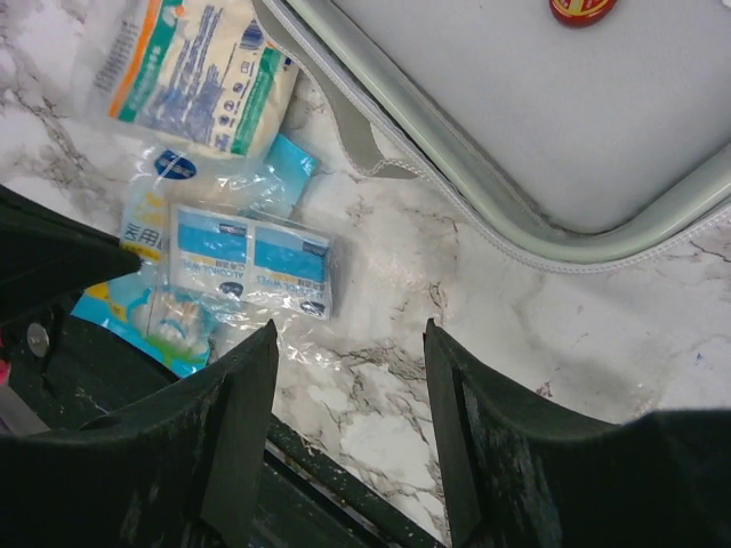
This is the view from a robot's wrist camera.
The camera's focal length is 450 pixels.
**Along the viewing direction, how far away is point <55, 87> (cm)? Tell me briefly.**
Point <55, 87> sits about 34.1 centimetres away.

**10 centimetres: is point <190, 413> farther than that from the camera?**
No

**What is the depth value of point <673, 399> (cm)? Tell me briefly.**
It's 19.1 centimetres away.

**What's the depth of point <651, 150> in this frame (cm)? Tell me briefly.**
I'd say 17.5 centimetres.

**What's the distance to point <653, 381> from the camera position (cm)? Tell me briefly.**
Somewhere near 19.3 centimetres.

